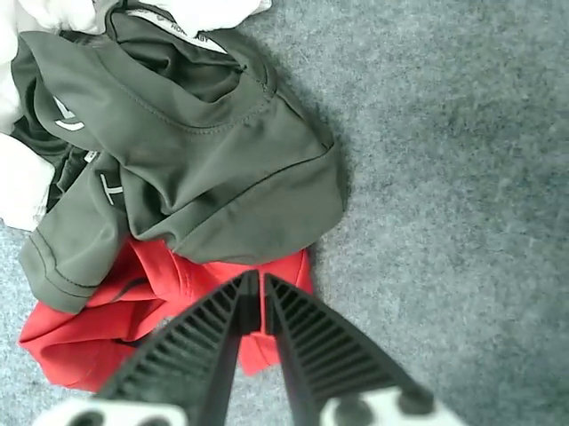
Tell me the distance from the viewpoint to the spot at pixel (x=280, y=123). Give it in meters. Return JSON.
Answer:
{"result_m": 0.237}
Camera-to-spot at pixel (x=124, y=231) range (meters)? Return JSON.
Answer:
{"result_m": 0.228}
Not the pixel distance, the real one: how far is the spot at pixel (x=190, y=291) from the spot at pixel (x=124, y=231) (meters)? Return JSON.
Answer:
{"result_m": 0.052}
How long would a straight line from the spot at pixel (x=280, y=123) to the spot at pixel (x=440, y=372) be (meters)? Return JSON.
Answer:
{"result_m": 0.184}
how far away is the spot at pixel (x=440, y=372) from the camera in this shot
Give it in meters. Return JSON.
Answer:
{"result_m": 0.253}
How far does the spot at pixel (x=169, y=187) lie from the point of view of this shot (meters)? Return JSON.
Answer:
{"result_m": 0.224}
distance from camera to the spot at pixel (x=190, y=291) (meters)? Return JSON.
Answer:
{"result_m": 0.241}
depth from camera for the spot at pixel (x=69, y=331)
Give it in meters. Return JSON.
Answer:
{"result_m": 0.223}
